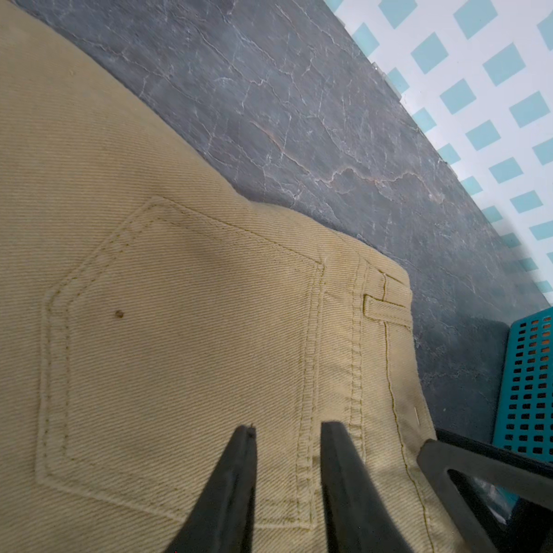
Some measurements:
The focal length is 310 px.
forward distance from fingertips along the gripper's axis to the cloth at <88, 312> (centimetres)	5
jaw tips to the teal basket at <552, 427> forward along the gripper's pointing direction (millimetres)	127
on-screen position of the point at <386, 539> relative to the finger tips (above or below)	below
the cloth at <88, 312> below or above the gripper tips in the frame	above
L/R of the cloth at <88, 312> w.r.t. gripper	left
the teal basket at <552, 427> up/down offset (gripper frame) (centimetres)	16 down
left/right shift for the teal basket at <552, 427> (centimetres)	24 to the right
